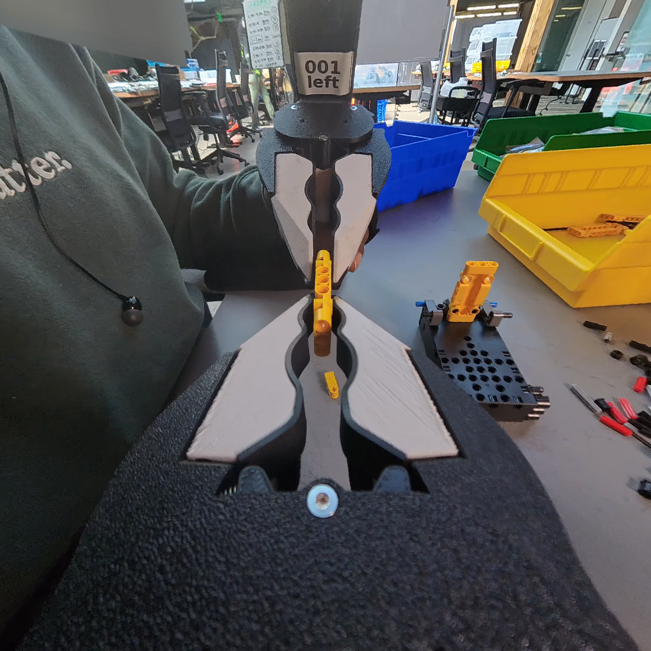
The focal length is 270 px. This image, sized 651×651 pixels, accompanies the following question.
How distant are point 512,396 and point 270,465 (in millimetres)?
185

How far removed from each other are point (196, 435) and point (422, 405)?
0.06 m

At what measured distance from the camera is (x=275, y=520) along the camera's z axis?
1.92 inches

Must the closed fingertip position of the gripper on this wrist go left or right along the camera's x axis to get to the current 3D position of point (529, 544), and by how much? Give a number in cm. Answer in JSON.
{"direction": "right", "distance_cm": 3.7}

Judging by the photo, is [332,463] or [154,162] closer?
[332,463]

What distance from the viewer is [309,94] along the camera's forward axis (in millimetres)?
204

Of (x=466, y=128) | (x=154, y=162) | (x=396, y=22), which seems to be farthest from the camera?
(x=396, y=22)

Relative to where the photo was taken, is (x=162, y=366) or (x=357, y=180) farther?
(x=162, y=366)

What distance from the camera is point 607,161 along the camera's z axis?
366mm

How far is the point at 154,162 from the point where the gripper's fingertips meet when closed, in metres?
0.30

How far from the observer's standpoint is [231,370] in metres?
0.09

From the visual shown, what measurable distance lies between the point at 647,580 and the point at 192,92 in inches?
169.38

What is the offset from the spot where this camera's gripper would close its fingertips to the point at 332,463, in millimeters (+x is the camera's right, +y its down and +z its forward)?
(5, 107, 32)

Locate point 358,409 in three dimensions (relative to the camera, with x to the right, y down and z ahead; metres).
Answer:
(0.009, 0.023, 0.075)

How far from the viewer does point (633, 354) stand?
238 mm

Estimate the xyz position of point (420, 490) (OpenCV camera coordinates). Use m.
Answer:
(0.021, 0.036, 0.060)

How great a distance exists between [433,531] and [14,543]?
0.591 ft

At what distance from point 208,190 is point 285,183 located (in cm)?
21.8

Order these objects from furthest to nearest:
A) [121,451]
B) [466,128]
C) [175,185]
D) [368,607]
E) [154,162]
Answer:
[466,128] > [175,185] > [154,162] > [121,451] > [368,607]

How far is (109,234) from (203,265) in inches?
7.11

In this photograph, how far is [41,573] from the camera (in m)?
0.13

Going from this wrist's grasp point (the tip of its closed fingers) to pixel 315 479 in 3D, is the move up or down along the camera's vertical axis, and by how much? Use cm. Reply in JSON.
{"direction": "down", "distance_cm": 11.3}

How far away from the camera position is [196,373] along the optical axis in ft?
0.81

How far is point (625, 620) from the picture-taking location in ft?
0.41

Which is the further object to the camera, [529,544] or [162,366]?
[162,366]

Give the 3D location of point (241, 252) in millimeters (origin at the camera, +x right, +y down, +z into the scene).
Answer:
(-110, -95, 357)

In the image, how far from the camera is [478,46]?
4.06 m
